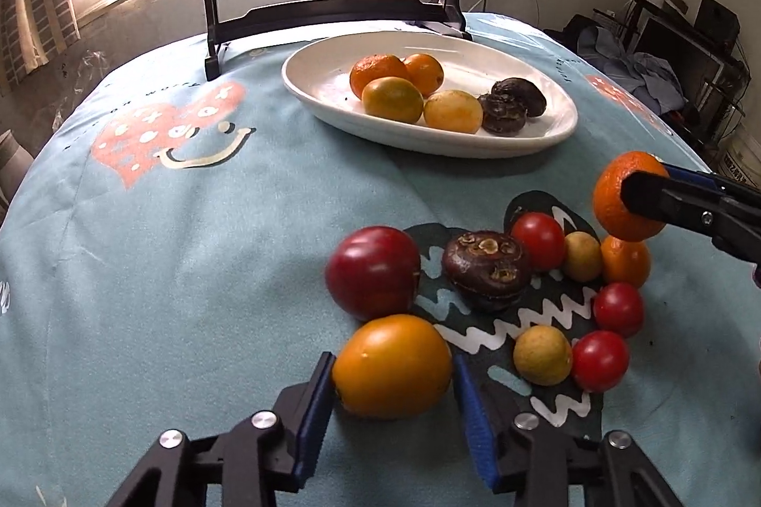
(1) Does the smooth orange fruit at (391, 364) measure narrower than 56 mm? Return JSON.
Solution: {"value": true}
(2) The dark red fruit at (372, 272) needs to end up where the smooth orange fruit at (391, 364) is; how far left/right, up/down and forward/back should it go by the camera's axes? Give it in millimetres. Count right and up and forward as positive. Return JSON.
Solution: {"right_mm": 7, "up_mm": -29, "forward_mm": -19}
